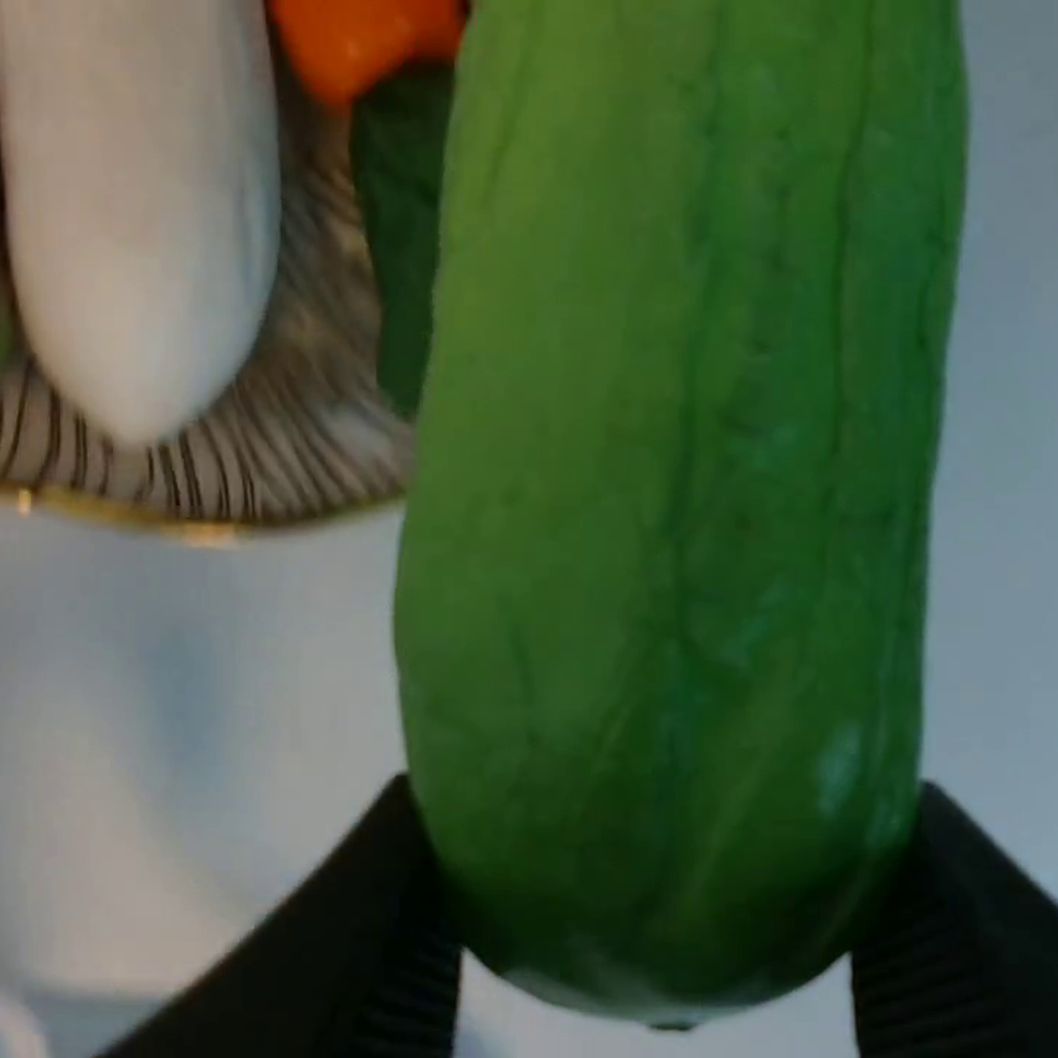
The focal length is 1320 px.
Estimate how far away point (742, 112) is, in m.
0.089
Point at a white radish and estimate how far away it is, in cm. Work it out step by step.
Pixel: (137, 105)
Edge pixels: (8, 229), (278, 198)
Size in pixels = sqrt((278 - 8)^2 + (229 - 198)^2) = 272 px
Real size ≈ 4.2 cm
Distance = focal length * real size / size in pixels = 1320 * 4.2 / 272 = 20.4 cm
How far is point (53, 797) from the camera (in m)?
0.258
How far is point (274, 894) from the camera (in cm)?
26.3
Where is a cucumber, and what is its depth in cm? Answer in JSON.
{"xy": [666, 531], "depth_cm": 8.8}
